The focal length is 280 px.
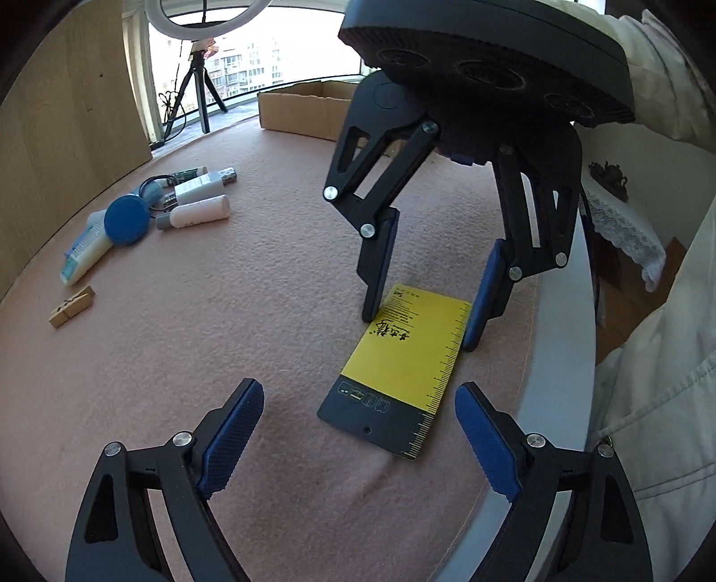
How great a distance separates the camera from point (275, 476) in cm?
10.0

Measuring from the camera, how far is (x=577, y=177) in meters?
0.09

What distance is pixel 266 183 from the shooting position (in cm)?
24.3

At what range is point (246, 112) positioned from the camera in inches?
18.52

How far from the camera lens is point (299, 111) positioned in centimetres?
30.3

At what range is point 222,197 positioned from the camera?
0.20 m

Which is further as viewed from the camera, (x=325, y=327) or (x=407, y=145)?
(x=325, y=327)

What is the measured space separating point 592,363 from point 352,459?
0.578 ft

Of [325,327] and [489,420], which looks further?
[325,327]

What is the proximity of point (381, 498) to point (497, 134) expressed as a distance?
0.17 meters

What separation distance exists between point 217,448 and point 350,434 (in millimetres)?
64

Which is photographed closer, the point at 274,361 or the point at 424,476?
the point at 424,476

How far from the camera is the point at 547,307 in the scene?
0.17 meters

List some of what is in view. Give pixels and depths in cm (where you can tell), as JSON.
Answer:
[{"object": "clothespin", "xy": [71, 306]}, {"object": "white bottle", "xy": [197, 213], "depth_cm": 19.5}, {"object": "card", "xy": [402, 358], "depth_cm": 13.6}, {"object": "blue round lid", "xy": [127, 220]}, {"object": "cardboard box", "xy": [304, 109], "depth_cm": 29.6}, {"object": "tube", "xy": [84, 257]}]

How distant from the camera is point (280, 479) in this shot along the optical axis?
0.326 feet

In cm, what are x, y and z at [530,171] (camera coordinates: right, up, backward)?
(8.4, 6.6, -10.5)

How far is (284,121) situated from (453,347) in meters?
0.38

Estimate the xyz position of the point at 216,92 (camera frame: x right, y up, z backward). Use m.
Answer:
(-0.324, 0.479, -0.420)
